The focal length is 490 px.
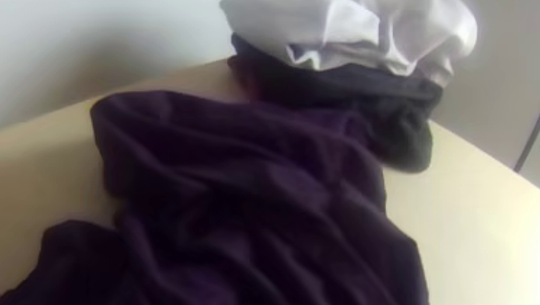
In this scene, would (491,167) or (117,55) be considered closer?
(491,167)

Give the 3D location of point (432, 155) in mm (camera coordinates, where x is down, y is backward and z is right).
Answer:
(-3, -607, 212)

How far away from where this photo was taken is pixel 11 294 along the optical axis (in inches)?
10.84

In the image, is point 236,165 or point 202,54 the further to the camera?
point 202,54

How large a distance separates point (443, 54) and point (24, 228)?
1.765ft

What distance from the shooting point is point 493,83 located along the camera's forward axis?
138.0 centimetres

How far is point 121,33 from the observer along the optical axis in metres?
0.700

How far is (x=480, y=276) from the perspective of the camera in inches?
17.02

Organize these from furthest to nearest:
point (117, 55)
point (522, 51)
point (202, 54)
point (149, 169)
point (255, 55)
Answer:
point (522, 51) → point (202, 54) → point (117, 55) → point (255, 55) → point (149, 169)

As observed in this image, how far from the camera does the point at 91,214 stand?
39.0cm

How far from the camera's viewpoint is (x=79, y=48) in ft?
2.129

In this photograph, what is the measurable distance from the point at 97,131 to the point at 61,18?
12.72 inches

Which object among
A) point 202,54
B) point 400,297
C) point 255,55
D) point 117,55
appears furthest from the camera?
point 202,54

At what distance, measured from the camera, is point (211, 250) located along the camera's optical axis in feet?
0.914

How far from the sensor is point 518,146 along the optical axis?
1310mm

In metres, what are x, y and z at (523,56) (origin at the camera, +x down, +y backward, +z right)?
(-0.299, -1.248, 0.739)

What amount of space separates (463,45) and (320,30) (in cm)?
21.2

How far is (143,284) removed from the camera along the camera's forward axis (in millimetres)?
243

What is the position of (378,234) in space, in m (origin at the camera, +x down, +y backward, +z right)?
(0.050, -0.308, 0.071)

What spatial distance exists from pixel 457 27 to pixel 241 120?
35.3cm

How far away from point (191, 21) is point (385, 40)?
1.244 feet

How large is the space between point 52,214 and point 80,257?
11.4 centimetres
